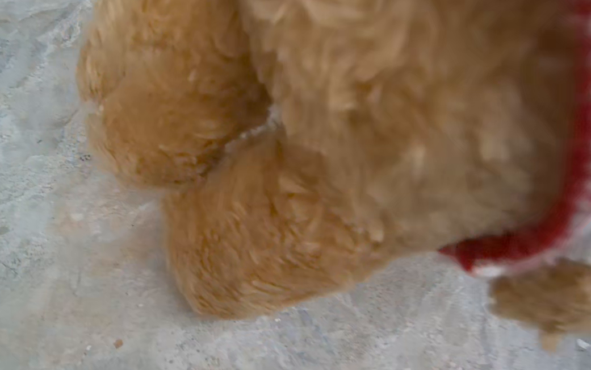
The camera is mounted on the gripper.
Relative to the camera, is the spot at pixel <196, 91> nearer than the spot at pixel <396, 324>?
Yes.
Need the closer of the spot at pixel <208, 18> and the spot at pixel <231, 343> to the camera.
spot at pixel <208, 18>
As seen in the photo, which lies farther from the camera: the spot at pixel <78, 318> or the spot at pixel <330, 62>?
spot at pixel <78, 318>
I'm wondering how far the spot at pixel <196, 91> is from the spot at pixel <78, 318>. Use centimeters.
12.5
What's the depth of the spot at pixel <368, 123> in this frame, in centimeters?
7.0
